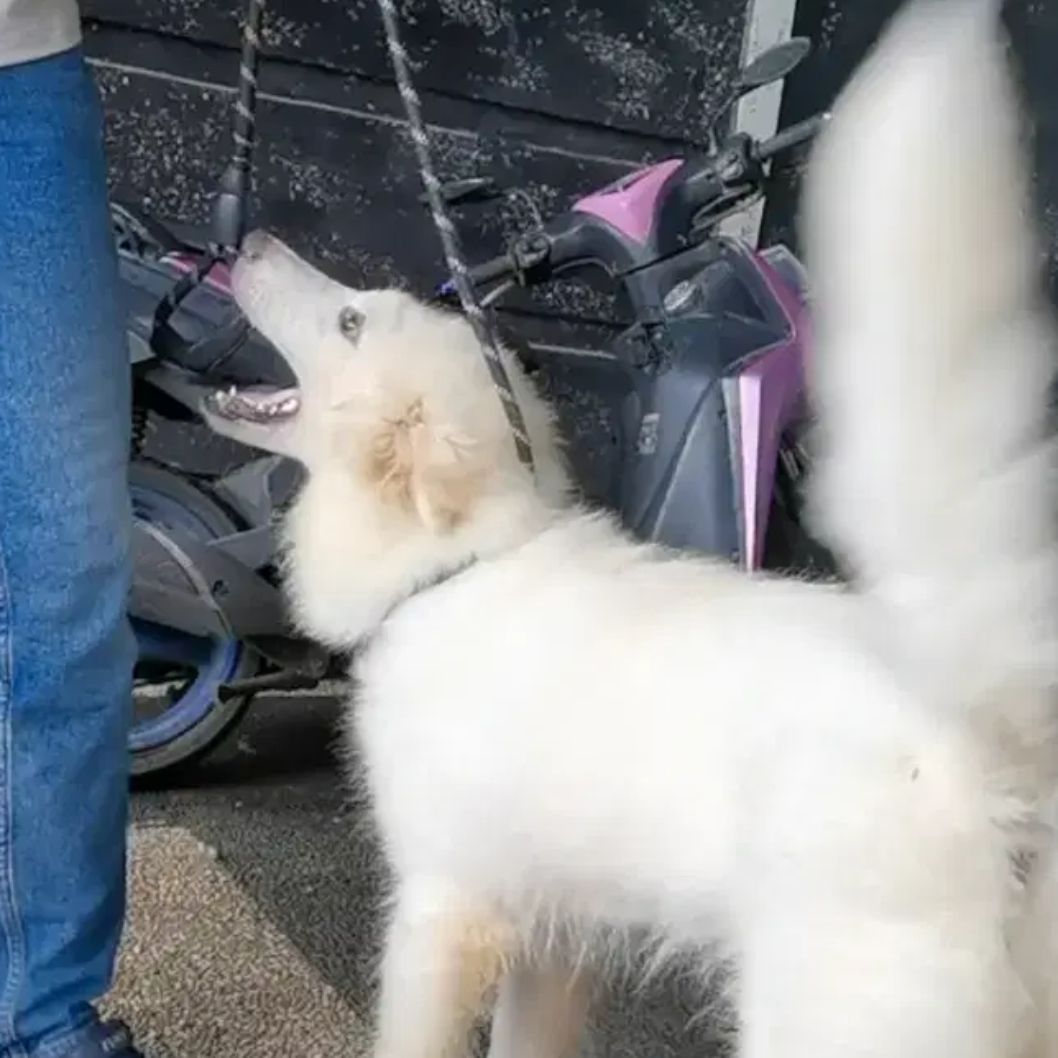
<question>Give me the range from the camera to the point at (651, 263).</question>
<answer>332.1 cm or so.</answer>
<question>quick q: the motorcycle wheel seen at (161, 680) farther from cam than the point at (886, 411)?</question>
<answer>Yes.</answer>
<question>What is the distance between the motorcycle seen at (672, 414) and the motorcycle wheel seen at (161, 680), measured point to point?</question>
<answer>Just about 89.6 cm.</answer>
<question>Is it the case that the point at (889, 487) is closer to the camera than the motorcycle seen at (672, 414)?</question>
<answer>Yes.</answer>
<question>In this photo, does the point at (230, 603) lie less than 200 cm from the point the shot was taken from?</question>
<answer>No.</answer>
